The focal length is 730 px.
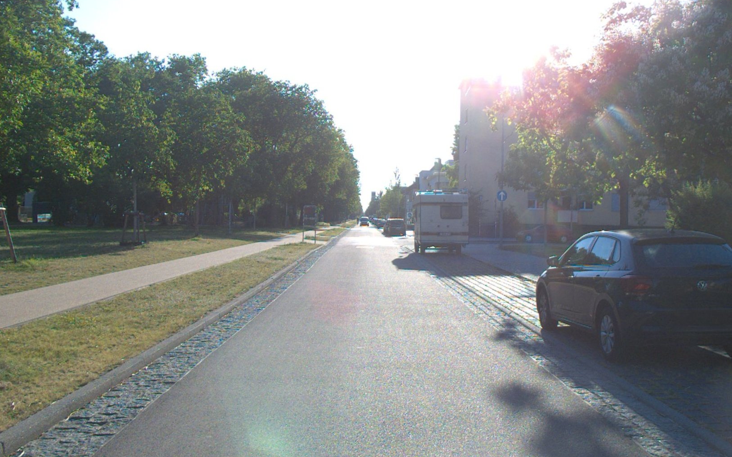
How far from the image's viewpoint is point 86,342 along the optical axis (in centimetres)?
872

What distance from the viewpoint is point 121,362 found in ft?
24.9

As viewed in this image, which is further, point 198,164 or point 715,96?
point 198,164

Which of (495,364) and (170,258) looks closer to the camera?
(495,364)

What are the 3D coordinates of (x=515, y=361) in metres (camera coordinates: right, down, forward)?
(1.67, 1.42, 8.14)

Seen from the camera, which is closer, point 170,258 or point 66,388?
point 66,388

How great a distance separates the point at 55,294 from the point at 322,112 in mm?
53575

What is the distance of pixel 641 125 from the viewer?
1463cm

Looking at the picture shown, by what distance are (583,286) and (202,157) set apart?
91.5ft

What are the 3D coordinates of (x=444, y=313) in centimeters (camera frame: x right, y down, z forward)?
(134, 138, 1237)

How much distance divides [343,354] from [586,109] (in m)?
10.1

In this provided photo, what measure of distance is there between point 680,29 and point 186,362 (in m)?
11.3

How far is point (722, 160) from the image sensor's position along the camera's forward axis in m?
16.0

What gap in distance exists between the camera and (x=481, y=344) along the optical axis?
29.9ft

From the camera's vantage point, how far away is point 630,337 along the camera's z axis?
7833mm

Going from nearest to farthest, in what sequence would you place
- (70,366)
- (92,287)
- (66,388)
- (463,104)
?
(66,388)
(70,366)
(92,287)
(463,104)

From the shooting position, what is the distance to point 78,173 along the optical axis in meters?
54.2

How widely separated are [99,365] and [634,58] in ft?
37.9

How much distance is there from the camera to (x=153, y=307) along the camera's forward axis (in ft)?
39.8

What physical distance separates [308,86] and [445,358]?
58.9 meters

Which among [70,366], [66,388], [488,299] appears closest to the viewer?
[66,388]

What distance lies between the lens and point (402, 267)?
2460 centimetres

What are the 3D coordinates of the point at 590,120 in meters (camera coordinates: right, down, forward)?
(4.92, -2.27, 15.74)
